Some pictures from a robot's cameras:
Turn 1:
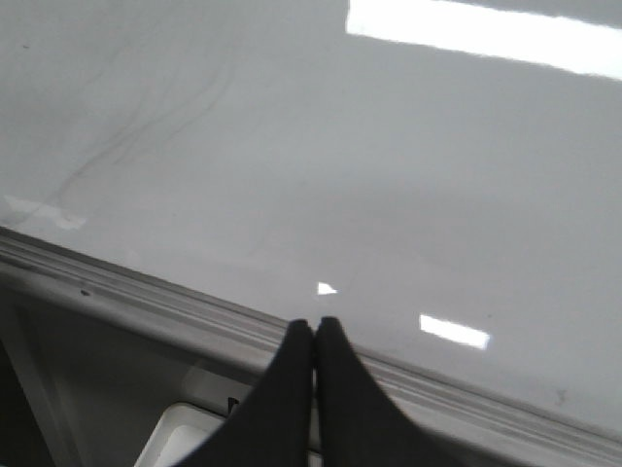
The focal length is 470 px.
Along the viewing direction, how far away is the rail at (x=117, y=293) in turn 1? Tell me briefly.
6.6 in, roughly.
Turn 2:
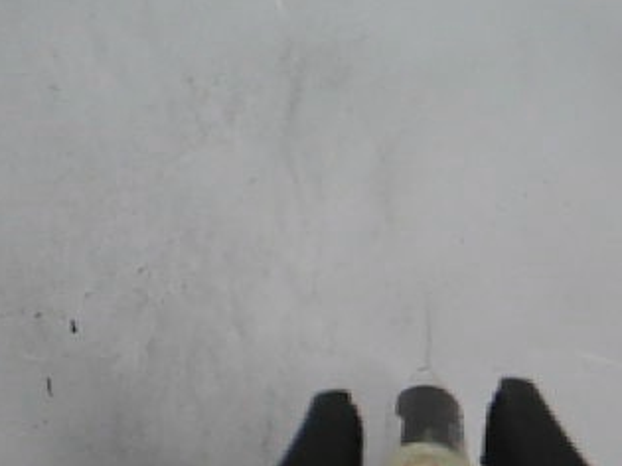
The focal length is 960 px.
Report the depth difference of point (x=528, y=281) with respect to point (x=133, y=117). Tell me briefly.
Approximately -2.0 in.
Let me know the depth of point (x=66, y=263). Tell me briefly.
Depth: 11.4 in.
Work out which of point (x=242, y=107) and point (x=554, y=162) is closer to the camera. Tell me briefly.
Point (x=554, y=162) is in front.
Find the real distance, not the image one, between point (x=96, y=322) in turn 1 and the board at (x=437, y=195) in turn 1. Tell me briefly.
The distance is about 5.5 in.
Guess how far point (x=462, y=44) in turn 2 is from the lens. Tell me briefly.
I'd say 9.7 in.
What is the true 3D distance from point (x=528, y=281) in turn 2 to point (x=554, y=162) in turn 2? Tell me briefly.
Around 1.2 in, point to point.
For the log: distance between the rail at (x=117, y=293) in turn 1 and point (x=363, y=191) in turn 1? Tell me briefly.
About 3.7 in, straight-line.
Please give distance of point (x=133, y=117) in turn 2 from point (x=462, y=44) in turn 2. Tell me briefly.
The distance is about 3.9 in.
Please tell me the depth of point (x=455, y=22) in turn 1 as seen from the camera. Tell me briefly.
Around 6.8 in.
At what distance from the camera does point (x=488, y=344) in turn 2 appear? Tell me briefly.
Roughly 9.4 in from the viewpoint.
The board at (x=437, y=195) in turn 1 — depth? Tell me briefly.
6.6 in or so.
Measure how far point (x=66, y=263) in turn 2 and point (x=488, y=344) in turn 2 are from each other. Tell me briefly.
Just about 5.0 in.
